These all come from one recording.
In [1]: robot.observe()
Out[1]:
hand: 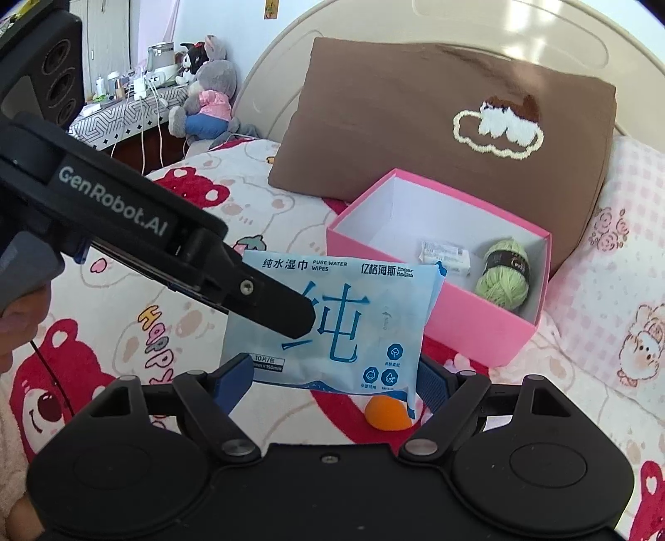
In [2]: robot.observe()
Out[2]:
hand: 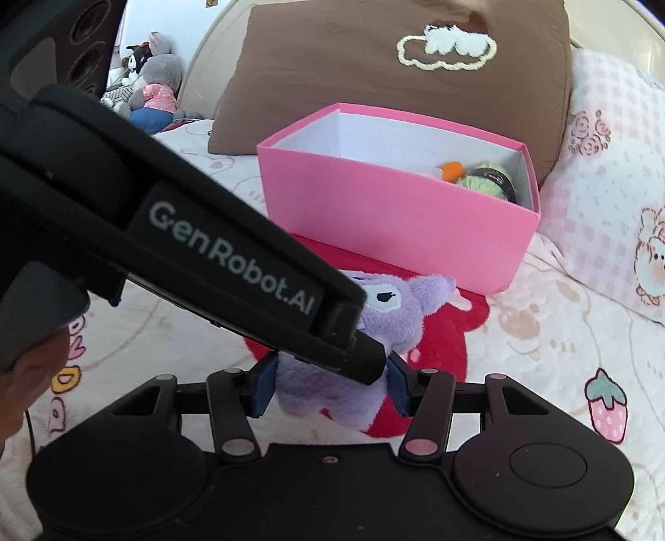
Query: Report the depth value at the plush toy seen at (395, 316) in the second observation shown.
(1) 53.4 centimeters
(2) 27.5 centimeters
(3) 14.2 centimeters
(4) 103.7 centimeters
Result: (3)
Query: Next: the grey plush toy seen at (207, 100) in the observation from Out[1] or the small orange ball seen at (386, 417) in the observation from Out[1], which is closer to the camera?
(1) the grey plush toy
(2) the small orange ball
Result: (2)
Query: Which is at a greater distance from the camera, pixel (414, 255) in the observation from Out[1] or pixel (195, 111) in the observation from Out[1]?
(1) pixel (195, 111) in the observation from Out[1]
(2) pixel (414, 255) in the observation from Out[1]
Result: (1)
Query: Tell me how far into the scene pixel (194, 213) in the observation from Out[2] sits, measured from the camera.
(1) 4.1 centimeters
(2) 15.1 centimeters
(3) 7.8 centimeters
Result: (1)
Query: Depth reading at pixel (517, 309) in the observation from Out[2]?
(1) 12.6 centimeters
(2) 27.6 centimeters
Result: (2)
